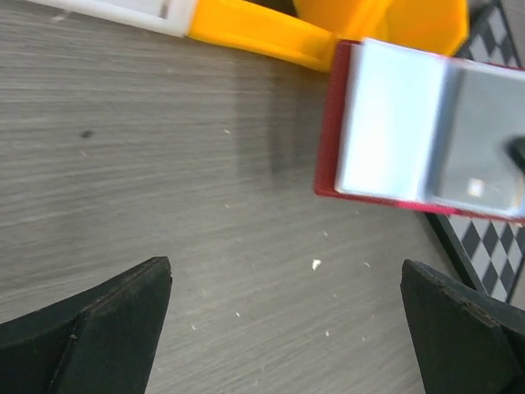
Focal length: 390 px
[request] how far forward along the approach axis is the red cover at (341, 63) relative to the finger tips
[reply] 6.4 in.
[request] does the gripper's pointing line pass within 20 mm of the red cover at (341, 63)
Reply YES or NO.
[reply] NO.
